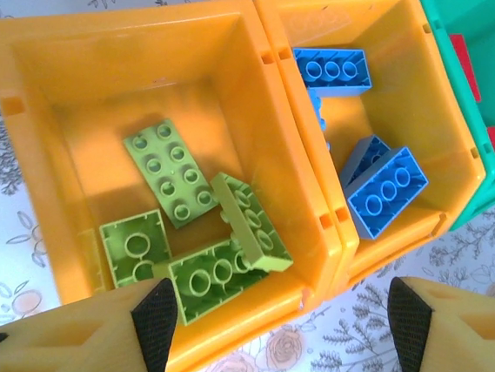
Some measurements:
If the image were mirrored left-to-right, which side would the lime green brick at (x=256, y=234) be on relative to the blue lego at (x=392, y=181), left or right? Right
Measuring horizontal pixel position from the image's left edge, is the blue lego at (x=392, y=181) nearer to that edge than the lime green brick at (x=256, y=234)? No
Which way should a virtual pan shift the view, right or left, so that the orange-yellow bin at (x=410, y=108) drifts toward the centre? Right
